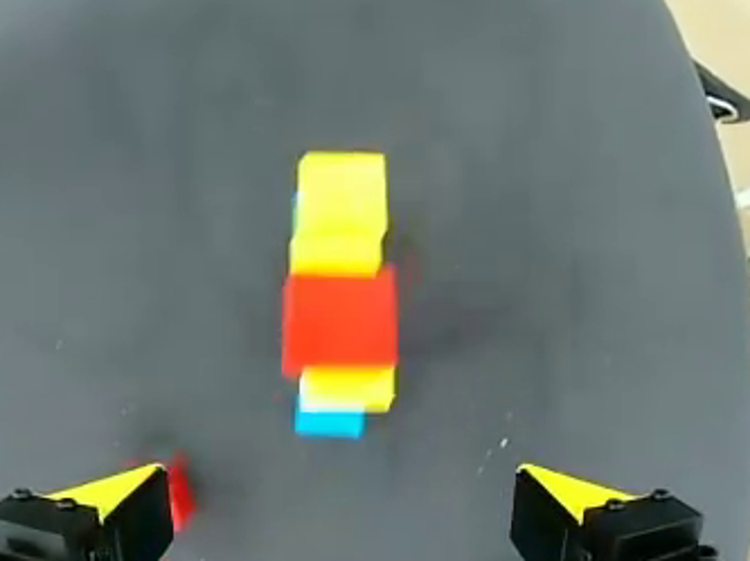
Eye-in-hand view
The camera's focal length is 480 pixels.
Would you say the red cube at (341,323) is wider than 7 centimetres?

No.

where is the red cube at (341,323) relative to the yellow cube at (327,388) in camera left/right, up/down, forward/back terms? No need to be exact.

Right by 0 centimetres; up by 2 centimetres; back by 1 centimetre.

